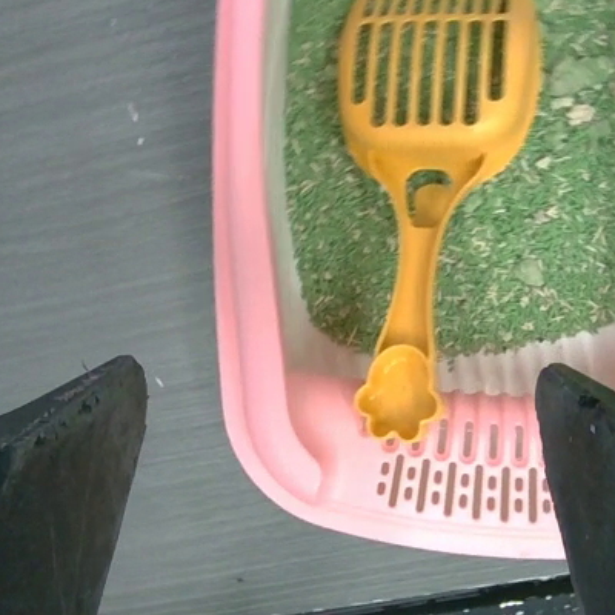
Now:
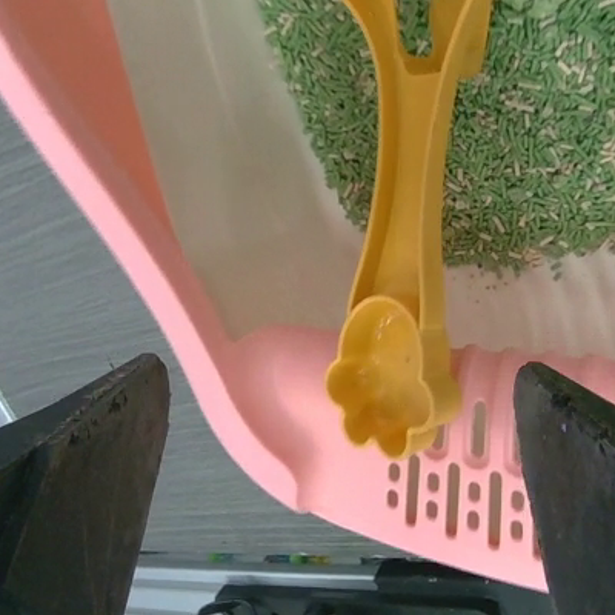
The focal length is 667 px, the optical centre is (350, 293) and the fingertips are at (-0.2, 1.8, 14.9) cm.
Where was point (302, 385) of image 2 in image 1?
[328, 408]
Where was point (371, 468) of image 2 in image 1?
[369, 467]
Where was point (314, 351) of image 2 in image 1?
[333, 388]
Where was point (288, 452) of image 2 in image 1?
[318, 453]
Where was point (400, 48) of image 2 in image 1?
[407, 213]
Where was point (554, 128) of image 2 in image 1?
[463, 274]
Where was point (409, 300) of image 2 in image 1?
[421, 347]
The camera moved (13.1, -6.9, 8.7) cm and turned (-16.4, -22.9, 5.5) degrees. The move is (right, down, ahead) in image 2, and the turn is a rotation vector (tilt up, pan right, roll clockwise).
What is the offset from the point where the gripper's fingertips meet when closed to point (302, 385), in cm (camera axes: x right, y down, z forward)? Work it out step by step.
In image 1: (328, 408)
Lens distortion: small
With the camera's turn undone = (328, 408) rotated by (16.4, 22.9, -5.5) degrees = (609, 203)
Parallax in x = 609 - 302 = 307 px
Pixels from centre = 609 - 350 = 259 px
Depth = (focal length * move right - pixels from centre * move ahead) / parallax = (667 * 13.1 - 259 * 8.7) / 307 = (8737.7 - 2253.3) / 307 = 6484.4 / 307 = 21.1 cm
Right of the camera = (x - centre x) * depth / focal length = (302 - 350) * 21.1 / 667 = -1.5 cm
Down from the camera = (y - centre y) * depth / focal length = (385 - 293) * 21.1 / 667 = 2.9 cm
Offset = (right, down, depth) - fingertips = (-1.5, 2.9, 21.1) - (-0.2, 1.8, 14.9) = (-1.3, 1.1, 6.2) cm
Is that point where the fingertips would close? no
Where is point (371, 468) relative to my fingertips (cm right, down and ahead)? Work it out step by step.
In image 1: (369, 467)
Lens distortion: small
With the camera's turn undone = (369, 467) rotated by (16.4, 22.9, -5.5) degrees = (659, 261)
Parallax in x = 659 - 371 = 288 px
Pixels from centre = 659 - 350 = 309 px
Depth = (focal length * move right - pixels from centre * move ahead) / parallax = (667 * 13.1 - 309 * 8.7) / 288 = (8737.7 - 2688.3) / 288 = 6049.4 / 288 = 21.0 cm
Right of the camera = (x - centre x) * depth / focal length = (371 - 350) * 21.0 / 667 = 0.7 cm
Down from the camera = (y - centre y) * depth / focal length = (468 - 293) * 21.0 / 667 = 5.5 cm
Offset = (right, down, depth) - fingertips = (0.7, 5.5, 21.0) - (-0.2, 1.8, 14.9) = (0.9, 3.7, 6.1) cm
Is that point where the fingertips would close? no
